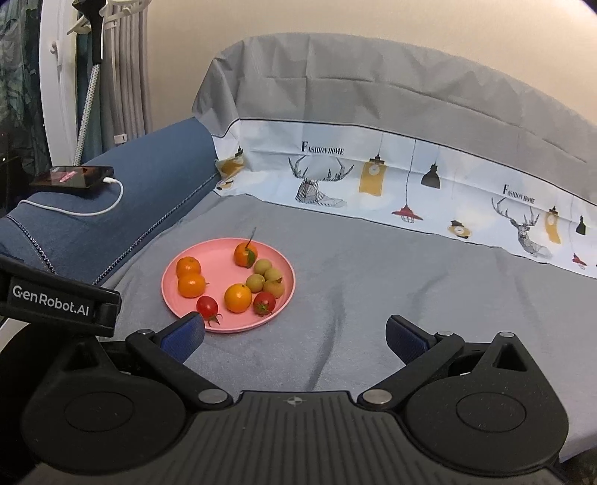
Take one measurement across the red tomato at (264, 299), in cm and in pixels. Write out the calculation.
Physical size ≈ 3.2 cm
Edges: (264, 291), (264, 315)
Size in pixels = 315 - 291 = 24 px
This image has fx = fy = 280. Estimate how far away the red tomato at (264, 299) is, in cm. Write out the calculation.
Distance from the camera = focal length * physical size / size in pixels = 280 * 3.2 / 24 = 37.3 cm
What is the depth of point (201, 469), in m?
0.035
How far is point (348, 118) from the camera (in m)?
0.654
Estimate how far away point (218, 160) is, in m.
0.673
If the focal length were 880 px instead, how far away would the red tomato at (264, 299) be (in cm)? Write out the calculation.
Distance from the camera = focal length * physical size / size in pixels = 880 * 3.2 / 24 = 117.3 cm
